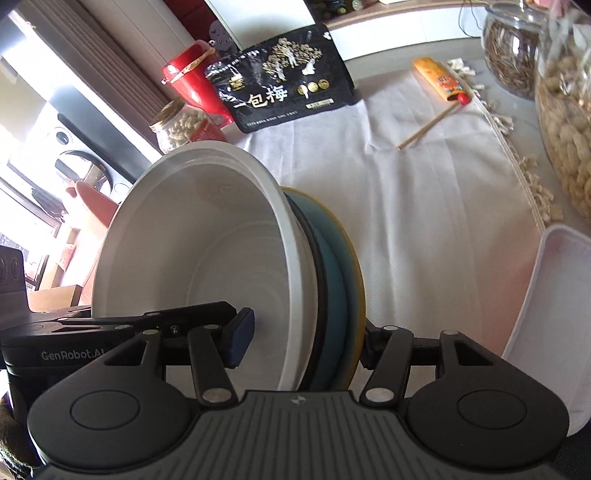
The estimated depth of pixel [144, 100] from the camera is 46.9 inches.
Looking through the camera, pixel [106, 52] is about 35.7 inches away.
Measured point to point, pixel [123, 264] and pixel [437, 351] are 6.1 inches apart.
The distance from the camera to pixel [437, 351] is 3.1 inches.
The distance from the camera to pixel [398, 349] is 3.1 inches.
